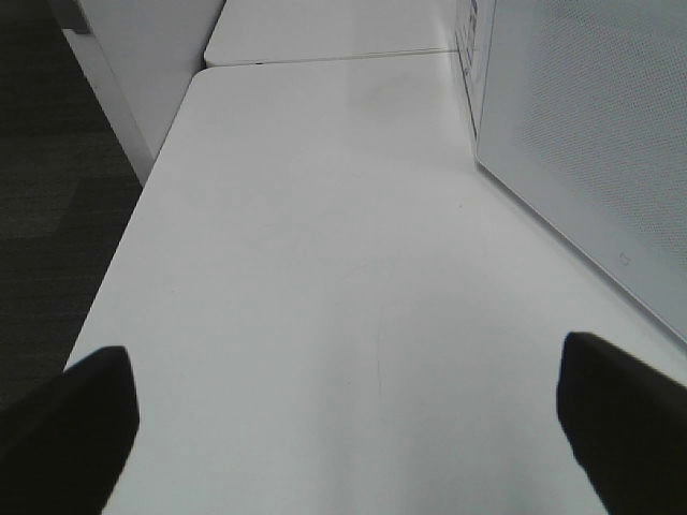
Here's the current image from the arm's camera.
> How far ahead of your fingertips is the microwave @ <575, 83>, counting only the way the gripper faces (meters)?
0.283 m ahead.
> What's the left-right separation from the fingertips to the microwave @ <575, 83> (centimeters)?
16.8 cm right to line up with the microwave @ <575, 83>.
